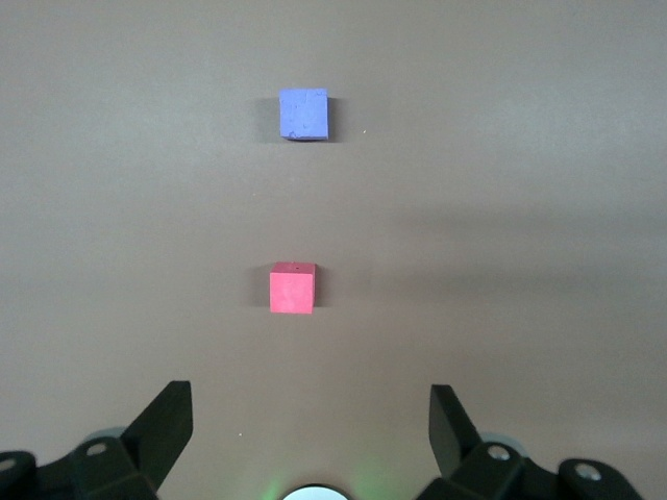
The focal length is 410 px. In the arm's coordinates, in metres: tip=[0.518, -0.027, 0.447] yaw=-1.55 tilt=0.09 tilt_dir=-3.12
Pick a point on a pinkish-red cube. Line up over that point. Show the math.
Pinkish-red cube: at (293, 278)
Where the gripper would land: (329, 243)
Error right in the picture: about -0.050 m
Error up in the picture: about -0.039 m
Picture right, in the arm's axes = (cos(yaw), sin(yaw)) = (cos(-1.55), sin(-1.55)) = (0.021, -1.000)
Picture up, in the arm's axes = (-sin(yaw), cos(yaw)) = (1.000, 0.021)
Move = error right * picture right + error up * picture up = -0.050 * (0.021, -1.000) + (-0.039) * (1.000, 0.021) = (-0.040, 0.049) m
Goal = tip + move = (0.518, -0.027) + (-0.040, 0.049) = (0.478, 0.022) m
Length of the move = sqrt((-0.040)^2 + 0.049^2) = 0.063 m
Lined up already (within 0.02 m)? 0.063 >= 0.02, so no
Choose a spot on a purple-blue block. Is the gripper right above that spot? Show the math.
Purple-blue block: at (304, 109)
Where the gripper would land: (329, 243)
Error right in the picture: about -0.026 m
Error up in the picture: about 0.184 m
Picture right, in the arm's axes = (cos(yaw), sin(yaw)) = (cos(-1.55), sin(-1.55)) = (0.021, -1.000)
Picture up, in the arm's axes = (-sin(yaw), cos(yaw)) = (1.000, 0.021)
Move = error right * picture right + error up * picture up = -0.026 * (0.021, -1.000) + 0.184 * (1.000, 0.021) = (0.183, 0.030) m
Goal = tip + move = (0.518, -0.027) + (0.183, 0.030) = (0.701, 0.003) m
Length of the move = sqrt(0.183^2 + 0.030^2) = 0.185 m
Lined up (within 0.02 m)? 0.185 >= 0.02, so no
